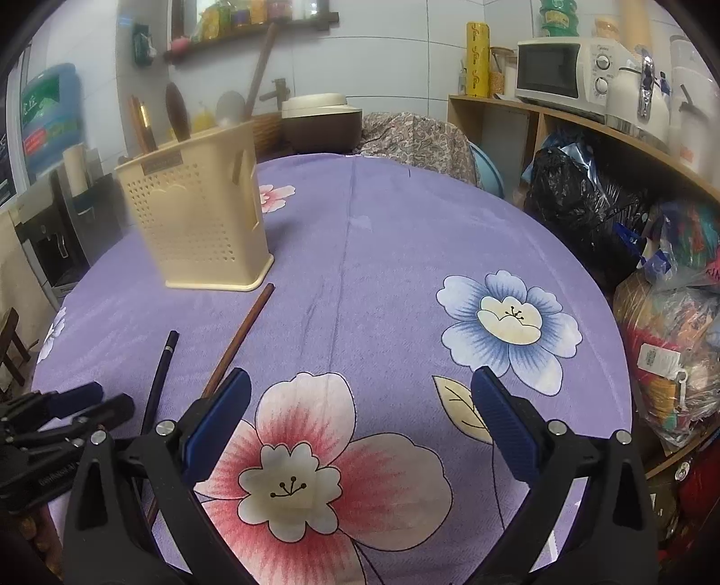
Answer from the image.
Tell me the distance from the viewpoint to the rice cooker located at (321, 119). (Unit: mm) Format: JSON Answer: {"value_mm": 634}
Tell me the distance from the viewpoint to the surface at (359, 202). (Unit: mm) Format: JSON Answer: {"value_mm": 402}
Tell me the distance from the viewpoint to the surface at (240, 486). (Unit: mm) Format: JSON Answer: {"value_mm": 123}
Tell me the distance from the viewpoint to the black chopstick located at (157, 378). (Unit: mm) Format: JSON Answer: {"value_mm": 174}
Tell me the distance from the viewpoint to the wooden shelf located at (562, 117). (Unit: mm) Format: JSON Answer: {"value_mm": 445}
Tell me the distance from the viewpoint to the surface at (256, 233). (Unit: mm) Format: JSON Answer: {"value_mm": 253}
